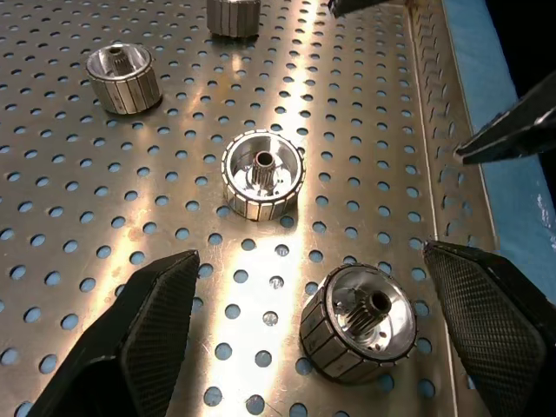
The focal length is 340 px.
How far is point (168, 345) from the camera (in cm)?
7.6
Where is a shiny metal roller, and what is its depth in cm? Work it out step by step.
Location: (358, 332)
Endpoints: (305, 352), (405, 294)
Apparent span = √((405 − 305)² + (352 − 294)²) = 116 px
True span ≈ 3.8 cm
Distance from the camera = focal length × true span / apparent span = 340 × 3.8 / 116 = 11.1 cm
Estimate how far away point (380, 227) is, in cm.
15.5
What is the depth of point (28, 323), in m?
0.120
